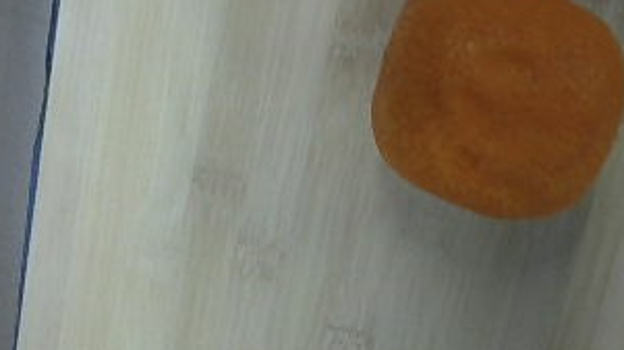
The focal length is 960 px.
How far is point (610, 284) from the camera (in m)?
0.35
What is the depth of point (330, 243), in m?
0.34
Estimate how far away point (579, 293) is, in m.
0.35
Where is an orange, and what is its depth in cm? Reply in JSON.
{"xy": [500, 92], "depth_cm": 26.2}
